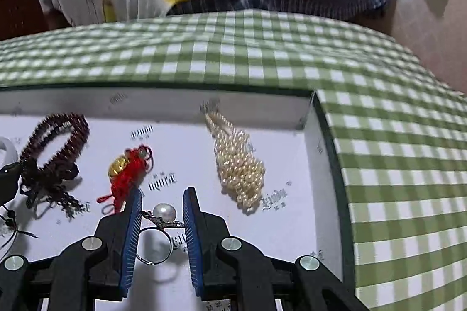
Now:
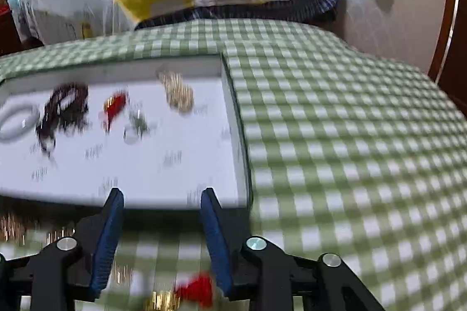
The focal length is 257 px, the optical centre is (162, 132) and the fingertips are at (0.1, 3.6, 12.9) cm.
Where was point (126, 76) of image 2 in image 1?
[149, 110]
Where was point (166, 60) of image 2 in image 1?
[212, 91]
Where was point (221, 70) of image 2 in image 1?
[305, 118]
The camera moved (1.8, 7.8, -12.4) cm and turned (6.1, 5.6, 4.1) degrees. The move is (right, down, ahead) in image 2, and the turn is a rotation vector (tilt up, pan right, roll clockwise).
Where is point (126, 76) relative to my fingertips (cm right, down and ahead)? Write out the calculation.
In image 1: (149, 110)
Lens distortion: small
With the camera's turn undone = (149, 110) rotated by (-6.1, -5.6, -4.1) degrees = (123, 139)
Shift in y = 139 - 76 = 63 px
Pixels from centre = 139 - 132 = 7 px
Depth = (focal length * move down - pixels from centre * move ahead) / shift = (257 * 7.8 - 7 * (-12.4)) / 63 = (2004.6 - (-86.8)) / 63 = 2091.4 / 63 = 33.2 cm
Right of the camera ≈ -4.8 cm
Down from the camera ≈ -7.5 cm
Offset = (right, down, depth) - fingertips = (-4.8, -7.5, 33.2) - (0.1, 3.6, 12.9) = (-4.9, -11.1, 20.3) cm
Between the fingers? no
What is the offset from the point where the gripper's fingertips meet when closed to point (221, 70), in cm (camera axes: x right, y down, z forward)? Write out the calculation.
In image 1: (305, 118)
Lens distortion: significant, but it mostly cancels in the depth
With the camera's turn undone = (305, 118) rotated by (-6.1, -5.6, -4.1) degrees = (273, 137)
Shift in y = 137 - 70 = 67 px
Pixels from centre = 137 - 132 = 5 px
Depth = (focal length * move down - pixels from centre * move ahead) / shift = (257 * 7.8 - 5 * (-12.4)) / 67 = (2004.6 - (-62)) / 67 = 2066.6 / 67 = 30.8 cm
Right of the camera ≈ 7.2 cm
Down from the camera ≈ -7.7 cm
Offset = (right, down, depth) - fingertips = (7.2, -7.7, 30.8) - (0.1, 3.6, 12.9) = (7.1, -11.3, 17.9) cm
Between the fingers? no
